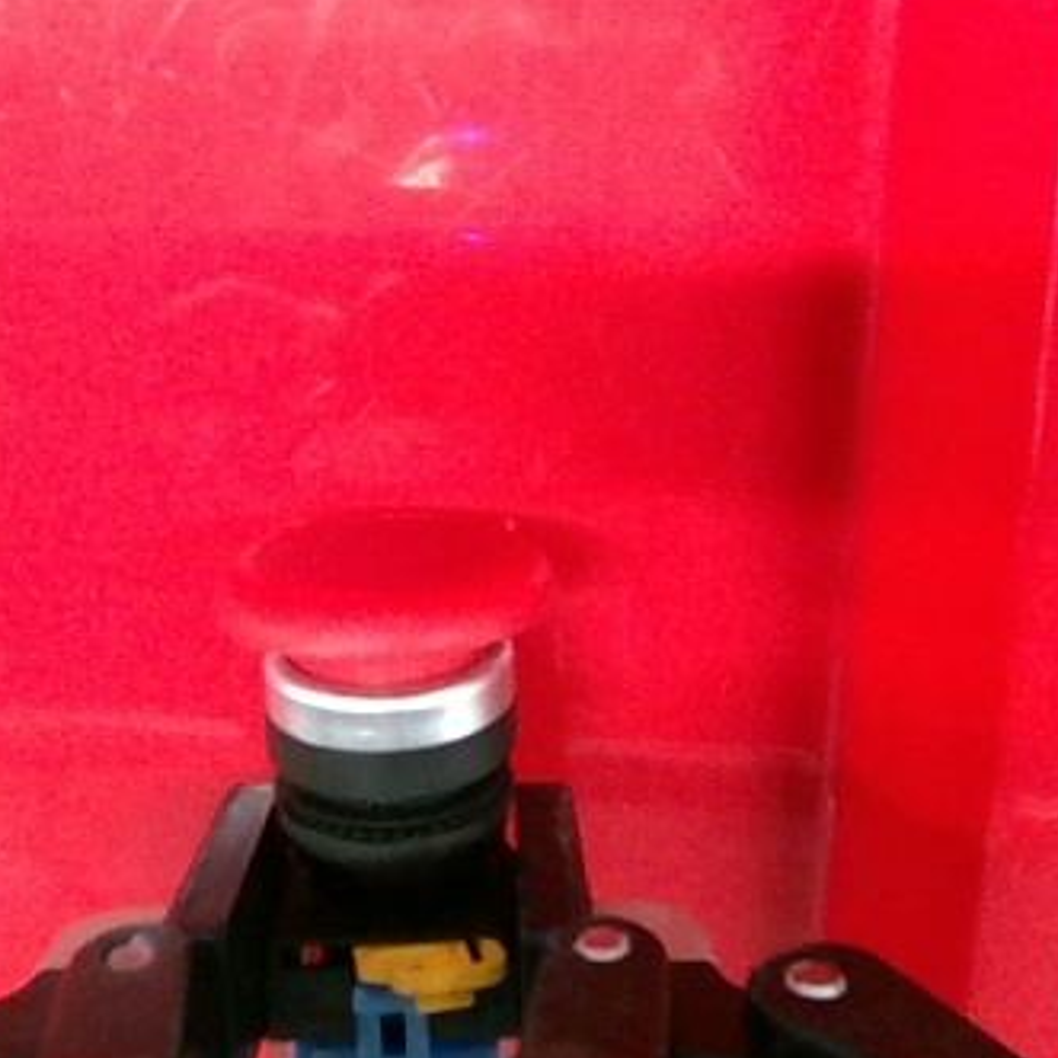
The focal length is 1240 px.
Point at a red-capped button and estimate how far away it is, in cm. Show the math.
Location: (381, 596)
Opposite edges: (231, 597), (544, 597)
Apparent span = 544 - 231 = 313 px
Actual span ~ 3.6 cm
Distance = focal length * actual span / apparent span = 1240 * 3.6 / 313 = 14.3 cm
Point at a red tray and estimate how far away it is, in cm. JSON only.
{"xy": [91, 126], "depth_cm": 14.9}
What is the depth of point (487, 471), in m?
0.161
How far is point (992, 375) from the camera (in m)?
0.133
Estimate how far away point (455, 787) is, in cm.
14.0
